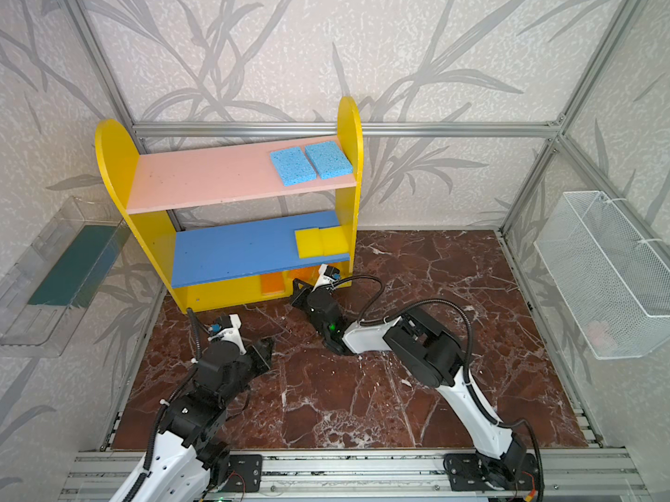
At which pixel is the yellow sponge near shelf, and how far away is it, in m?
(335, 241), 0.974 m
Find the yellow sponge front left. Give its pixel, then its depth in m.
(310, 244), 0.967 m
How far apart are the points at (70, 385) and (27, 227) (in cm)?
35.9
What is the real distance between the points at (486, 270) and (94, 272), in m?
1.078
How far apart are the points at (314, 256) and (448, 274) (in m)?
0.460
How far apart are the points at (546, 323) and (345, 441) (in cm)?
71.6
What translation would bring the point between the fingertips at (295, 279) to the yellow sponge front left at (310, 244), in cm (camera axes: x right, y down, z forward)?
4.4, -10.0, -2.7
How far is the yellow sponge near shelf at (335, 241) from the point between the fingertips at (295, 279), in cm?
15.9
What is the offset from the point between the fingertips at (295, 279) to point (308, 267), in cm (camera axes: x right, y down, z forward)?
3.8, -3.7, -2.7
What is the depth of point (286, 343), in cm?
95.9
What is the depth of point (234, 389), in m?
0.639
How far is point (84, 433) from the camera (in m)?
0.807
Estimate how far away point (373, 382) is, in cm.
88.8
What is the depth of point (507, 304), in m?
1.048
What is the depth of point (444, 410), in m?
0.845
